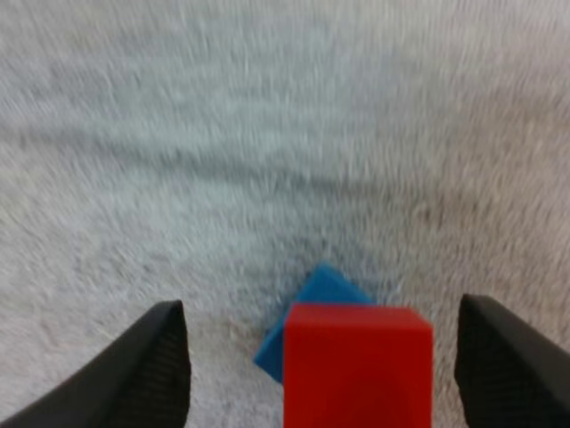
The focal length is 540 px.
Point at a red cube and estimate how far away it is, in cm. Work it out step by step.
Location: (358, 366)
Endpoints: (284, 366), (432, 366)
Apparent size = 432 - 284 = 148 px
Real size ≈ 3.5 cm
Depth = focal length · real size / apparent size = 540 · 3.5 / 148 = 12.8 cm
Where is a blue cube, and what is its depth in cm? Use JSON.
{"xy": [316, 289], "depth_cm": 18.3}
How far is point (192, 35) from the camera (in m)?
0.222
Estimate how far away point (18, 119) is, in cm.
22.6
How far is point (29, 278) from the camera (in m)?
0.226
